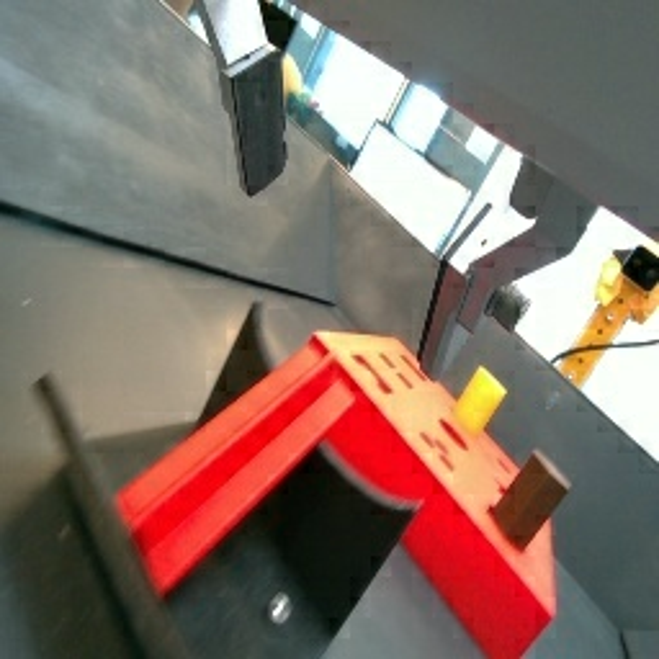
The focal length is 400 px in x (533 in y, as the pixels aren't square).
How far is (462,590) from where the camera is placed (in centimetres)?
28.5

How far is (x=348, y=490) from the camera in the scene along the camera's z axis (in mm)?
193

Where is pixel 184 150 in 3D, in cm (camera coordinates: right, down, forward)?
(-14.3, -13.9, 41.4)

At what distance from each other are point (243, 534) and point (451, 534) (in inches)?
6.38

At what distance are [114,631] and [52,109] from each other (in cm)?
29.2

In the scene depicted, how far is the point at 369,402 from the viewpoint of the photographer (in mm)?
322

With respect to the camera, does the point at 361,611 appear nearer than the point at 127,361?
Yes

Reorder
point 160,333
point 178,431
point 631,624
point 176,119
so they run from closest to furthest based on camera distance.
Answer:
point 178,431, point 160,333, point 176,119, point 631,624

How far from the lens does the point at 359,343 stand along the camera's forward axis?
408 millimetres

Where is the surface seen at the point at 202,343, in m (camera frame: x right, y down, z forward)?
(-0.097, 0.009, 0.323)

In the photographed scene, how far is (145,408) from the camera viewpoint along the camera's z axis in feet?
0.766

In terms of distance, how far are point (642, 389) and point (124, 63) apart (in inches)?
90.46

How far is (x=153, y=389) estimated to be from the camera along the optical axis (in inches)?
9.76

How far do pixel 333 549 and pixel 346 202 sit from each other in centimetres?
55.9

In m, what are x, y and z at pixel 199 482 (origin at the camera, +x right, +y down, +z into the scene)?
(-0.047, 0.044, 0.152)

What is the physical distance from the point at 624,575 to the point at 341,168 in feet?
1.939

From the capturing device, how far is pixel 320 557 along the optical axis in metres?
0.199

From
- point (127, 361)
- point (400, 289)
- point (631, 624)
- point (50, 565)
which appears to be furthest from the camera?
point (400, 289)

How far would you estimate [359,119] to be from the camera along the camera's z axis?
3690 mm

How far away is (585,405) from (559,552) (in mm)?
144

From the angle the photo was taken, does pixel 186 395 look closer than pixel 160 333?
Yes

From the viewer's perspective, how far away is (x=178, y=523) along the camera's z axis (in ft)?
0.488

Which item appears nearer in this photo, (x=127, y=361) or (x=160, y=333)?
(x=127, y=361)
